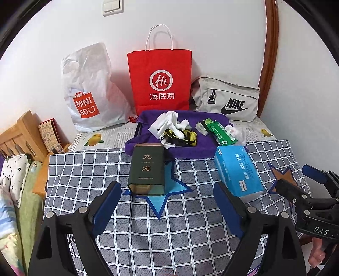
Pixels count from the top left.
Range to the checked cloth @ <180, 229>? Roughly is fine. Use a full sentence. In camera coordinates, the checked cloth @ <180, 229> has a depth of 9 in.
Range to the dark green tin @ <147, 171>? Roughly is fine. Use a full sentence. In camera coordinates, the dark green tin @ <147, 171> has a depth of 11 in.
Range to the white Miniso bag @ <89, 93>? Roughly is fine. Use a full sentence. In camera coordinates, the white Miniso bag @ <89, 93> has a depth of 13 in.
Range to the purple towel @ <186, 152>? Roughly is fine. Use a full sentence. In camera coordinates, the purple towel @ <186, 152> has a depth of 14 in.
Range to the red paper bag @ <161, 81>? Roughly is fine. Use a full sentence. In camera coordinates, the red paper bag @ <161, 81> has a depth of 17 in.
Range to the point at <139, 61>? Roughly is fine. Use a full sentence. In camera coordinates, the point at <139, 61> has a depth of 15 in.
